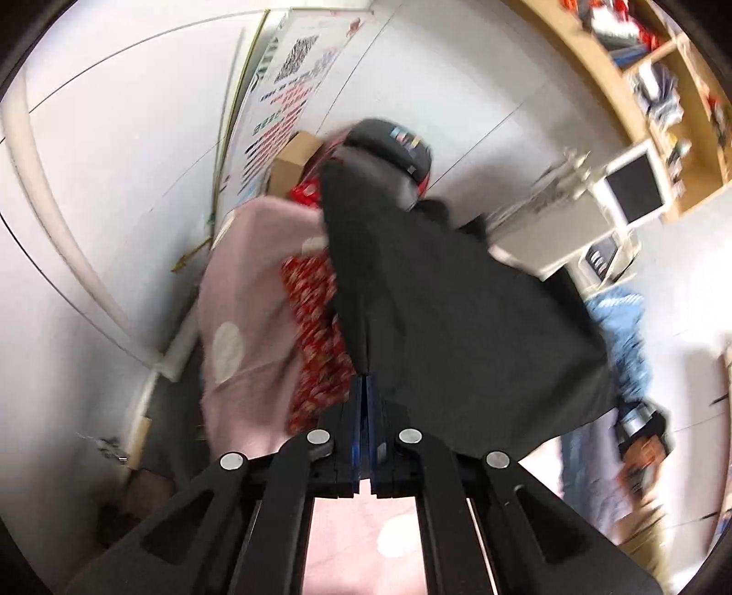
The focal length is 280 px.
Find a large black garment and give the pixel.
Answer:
[457,320]

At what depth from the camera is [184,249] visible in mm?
683

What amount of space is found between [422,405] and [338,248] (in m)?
0.161

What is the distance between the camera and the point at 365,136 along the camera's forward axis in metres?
0.891

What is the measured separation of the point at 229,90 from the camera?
0.377 metres

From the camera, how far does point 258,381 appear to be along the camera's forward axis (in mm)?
299

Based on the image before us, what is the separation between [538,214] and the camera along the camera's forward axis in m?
0.815

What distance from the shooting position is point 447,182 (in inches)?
47.56

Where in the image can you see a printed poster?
(283,92)

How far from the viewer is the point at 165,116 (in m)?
0.281

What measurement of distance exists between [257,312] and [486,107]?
3.728 feet

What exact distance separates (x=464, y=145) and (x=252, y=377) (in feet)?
3.928

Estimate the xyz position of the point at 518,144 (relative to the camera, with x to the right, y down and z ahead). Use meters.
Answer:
(0.661, -0.698, 0.922)

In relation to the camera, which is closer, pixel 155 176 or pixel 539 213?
pixel 155 176

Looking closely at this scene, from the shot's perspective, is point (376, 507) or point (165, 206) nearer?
point (376, 507)

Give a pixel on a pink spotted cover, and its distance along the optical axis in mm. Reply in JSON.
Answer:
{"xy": [247, 320], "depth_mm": 323}

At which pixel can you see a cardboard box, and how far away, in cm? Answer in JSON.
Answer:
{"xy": [292, 155], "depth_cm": 99.8}

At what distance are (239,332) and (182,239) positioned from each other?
523mm

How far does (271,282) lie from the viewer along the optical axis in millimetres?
337

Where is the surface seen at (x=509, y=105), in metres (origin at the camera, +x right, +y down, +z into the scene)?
(0.579, -0.802, 0.789)

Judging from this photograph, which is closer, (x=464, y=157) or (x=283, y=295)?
(x=283, y=295)
